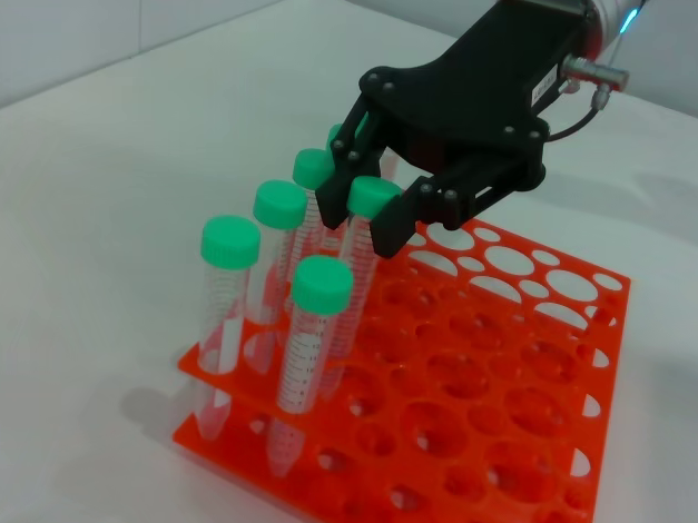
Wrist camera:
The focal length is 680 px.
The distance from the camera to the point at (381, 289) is 37.9 centimeters.
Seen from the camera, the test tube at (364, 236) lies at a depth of 28.7 centimeters.
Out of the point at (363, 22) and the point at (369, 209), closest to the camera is the point at (369, 209).
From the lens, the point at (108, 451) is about 29.7 centimeters away.
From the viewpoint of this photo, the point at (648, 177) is 66.0 centimeters away.
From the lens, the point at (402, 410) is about 27.9 centimeters away.
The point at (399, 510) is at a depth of 29.3 centimeters.
